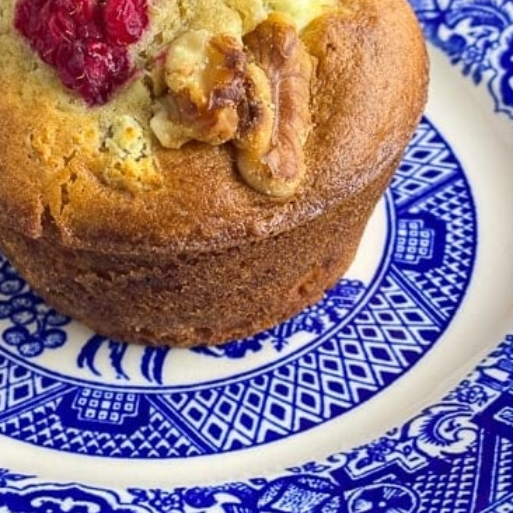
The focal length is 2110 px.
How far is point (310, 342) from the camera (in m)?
0.333
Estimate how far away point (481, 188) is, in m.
0.355
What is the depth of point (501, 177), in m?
0.356
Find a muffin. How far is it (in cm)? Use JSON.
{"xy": [170, 107], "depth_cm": 31.2}
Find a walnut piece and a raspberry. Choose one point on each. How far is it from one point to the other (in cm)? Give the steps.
Walnut piece: pixel (275, 110), depth ~ 31.3 cm
Raspberry: pixel (87, 17), depth ~ 31.4 cm
Gap in the image plane ~ 3.1 cm
Depth gap = 31.4 - 31.3 = 0.1 cm
Distance = sqrt(gap in the image plane**2 + depth gap**2) = sqrt(3.1**2 + 0.1**2) = 3.1 cm
